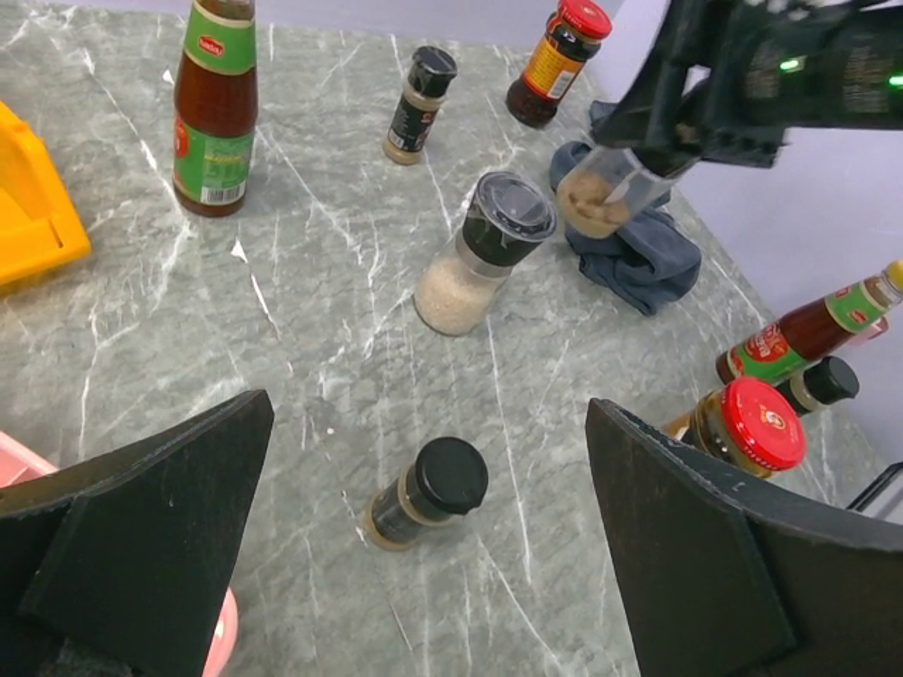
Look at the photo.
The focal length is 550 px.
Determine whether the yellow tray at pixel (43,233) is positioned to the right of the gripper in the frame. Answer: no
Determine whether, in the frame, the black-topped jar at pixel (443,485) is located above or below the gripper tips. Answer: below
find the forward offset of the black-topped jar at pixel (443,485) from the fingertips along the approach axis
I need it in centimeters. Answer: 4.0 cm
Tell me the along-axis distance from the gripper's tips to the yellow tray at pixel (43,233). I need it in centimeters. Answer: 17.4 cm
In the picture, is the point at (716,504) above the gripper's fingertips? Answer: no
